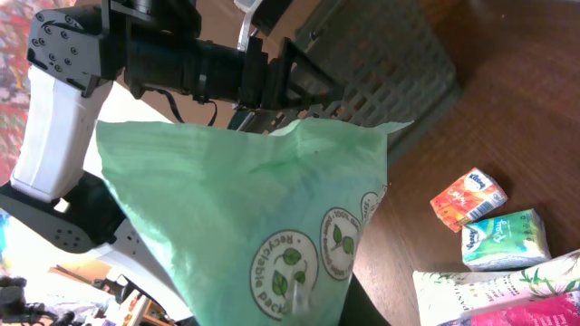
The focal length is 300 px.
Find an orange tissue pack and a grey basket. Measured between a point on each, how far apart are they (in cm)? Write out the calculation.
Orange tissue pack: at (474, 196), depth ≈ 36.5 cm
Grey basket: at (375, 48), depth ≈ 46.0 cm
Offset across the image ≈ 24.1 cm
Depth offset = 46.0 - 36.5 = 9.5 cm
Distance = √(offset across the image² + depth offset²) = √(24.1² + 9.5²) = 25.9 cm
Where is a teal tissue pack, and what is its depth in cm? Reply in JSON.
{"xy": [265, 276], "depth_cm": 6.2}
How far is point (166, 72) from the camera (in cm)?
28.6
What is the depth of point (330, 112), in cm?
50.0
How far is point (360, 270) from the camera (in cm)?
47.6
